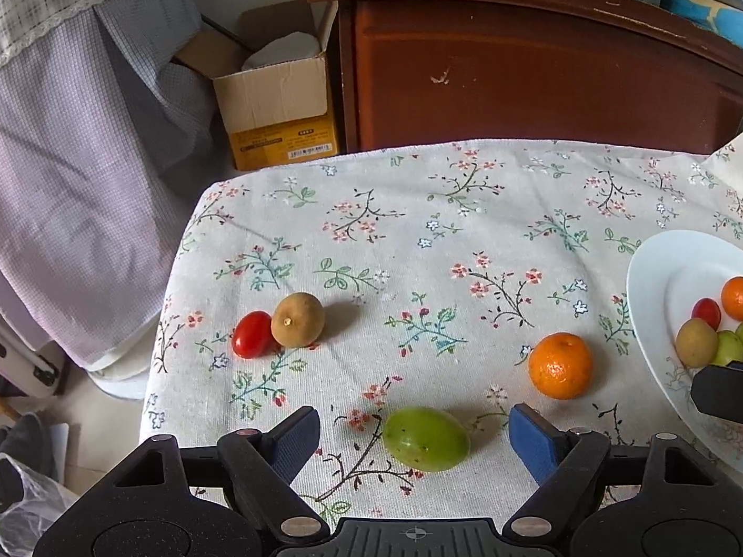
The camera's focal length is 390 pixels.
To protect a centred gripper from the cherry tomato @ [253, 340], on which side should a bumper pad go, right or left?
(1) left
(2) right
1
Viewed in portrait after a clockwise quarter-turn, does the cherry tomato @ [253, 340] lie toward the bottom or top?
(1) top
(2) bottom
1
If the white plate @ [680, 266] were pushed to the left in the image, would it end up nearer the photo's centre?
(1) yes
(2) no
1
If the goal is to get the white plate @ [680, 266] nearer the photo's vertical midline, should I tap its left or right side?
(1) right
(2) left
1
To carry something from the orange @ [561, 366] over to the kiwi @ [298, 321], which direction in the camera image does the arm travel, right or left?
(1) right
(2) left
2
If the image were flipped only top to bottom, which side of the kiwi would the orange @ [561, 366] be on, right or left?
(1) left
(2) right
2
